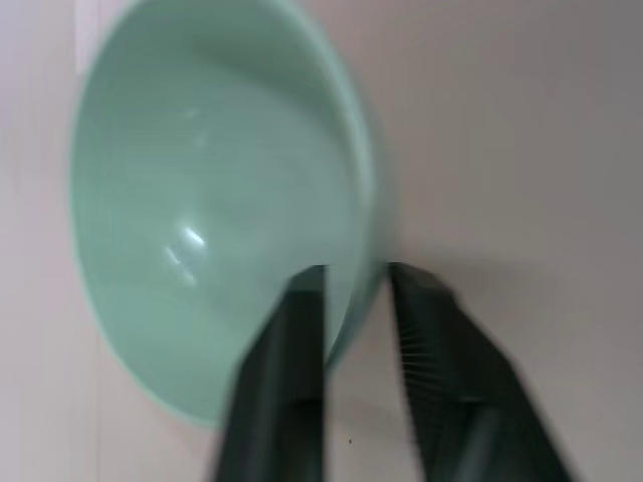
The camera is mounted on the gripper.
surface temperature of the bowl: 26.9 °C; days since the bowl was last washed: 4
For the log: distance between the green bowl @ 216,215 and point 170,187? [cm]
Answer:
2.2 centimeters
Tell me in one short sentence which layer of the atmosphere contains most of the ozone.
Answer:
Most of the ozone is in the stratosphere.
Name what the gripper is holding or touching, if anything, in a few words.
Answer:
The rim of a bowl.
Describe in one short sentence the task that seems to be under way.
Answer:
The gripper seems to be picking up or placing a bowl by its rim.
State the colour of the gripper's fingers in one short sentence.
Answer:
The gripper's fingers are black.
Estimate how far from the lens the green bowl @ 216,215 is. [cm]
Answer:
15.8 centimeters
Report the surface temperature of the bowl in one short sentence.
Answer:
The surface temperature of the bowl is 26.9 °C.
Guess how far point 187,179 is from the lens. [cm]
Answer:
15.7 centimeters
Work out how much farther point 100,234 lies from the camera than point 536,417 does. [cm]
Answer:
8.8 centimeters
